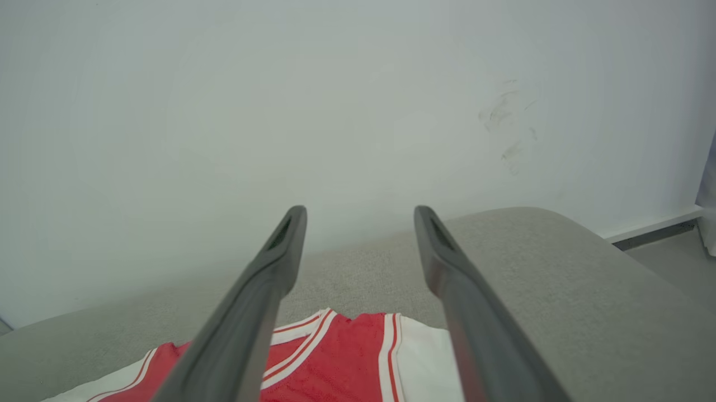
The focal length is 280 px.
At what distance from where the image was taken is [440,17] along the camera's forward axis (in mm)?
467

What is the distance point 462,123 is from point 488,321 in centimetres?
54.3

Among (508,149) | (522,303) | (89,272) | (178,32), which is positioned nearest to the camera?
(522,303)

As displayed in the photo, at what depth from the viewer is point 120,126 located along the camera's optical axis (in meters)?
0.505

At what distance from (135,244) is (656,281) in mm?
888

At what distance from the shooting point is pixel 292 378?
0.821 ft

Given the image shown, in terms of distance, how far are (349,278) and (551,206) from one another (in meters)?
0.546

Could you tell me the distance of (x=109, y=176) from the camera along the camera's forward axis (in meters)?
0.542

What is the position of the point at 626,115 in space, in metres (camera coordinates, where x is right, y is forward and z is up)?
(0.579, 0.557, 0.178)

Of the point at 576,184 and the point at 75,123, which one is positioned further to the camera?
the point at 576,184

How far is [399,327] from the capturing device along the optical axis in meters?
0.272

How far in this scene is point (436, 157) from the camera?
0.566 m

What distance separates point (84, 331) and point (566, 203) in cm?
98.3

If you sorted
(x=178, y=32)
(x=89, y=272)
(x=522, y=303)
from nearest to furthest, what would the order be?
(x=522, y=303), (x=178, y=32), (x=89, y=272)

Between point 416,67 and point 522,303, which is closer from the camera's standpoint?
point 522,303

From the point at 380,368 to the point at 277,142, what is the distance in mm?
435

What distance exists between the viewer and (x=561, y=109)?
21.38 inches

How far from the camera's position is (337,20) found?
46.1cm

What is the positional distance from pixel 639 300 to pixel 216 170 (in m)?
0.653

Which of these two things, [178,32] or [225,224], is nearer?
[178,32]

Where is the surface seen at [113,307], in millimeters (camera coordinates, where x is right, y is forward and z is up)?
(-435, 465, -195)

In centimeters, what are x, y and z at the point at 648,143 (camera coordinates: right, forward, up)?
(66.3, 58.6, 12.6)

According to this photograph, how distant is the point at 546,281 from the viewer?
0.951 feet
